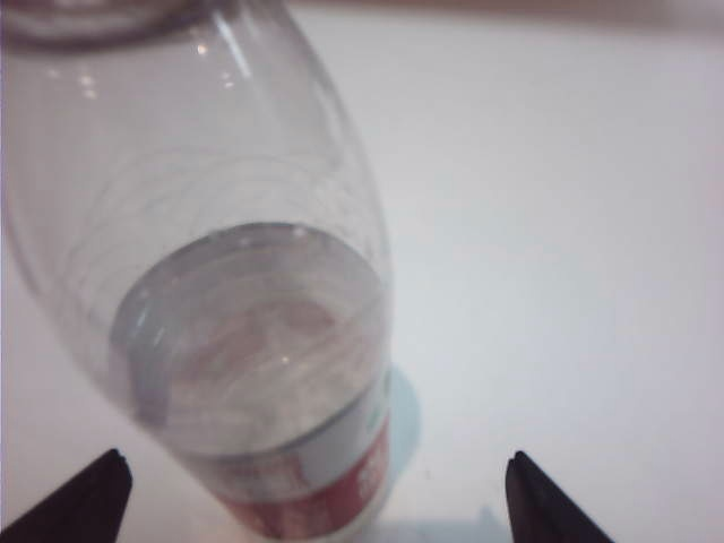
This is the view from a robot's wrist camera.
Q1. How far is the surface at x=419, y=167 from where the picture was taken?
A1. 34.2 cm

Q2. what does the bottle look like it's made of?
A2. Clear plastic

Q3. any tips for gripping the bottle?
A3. Squeeze gently around its sides

Q4. the bottle at x=250, y=341 further than 40 cm from cam
Yes or no?
A4. No

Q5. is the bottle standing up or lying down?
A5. The bottle is standing upright.

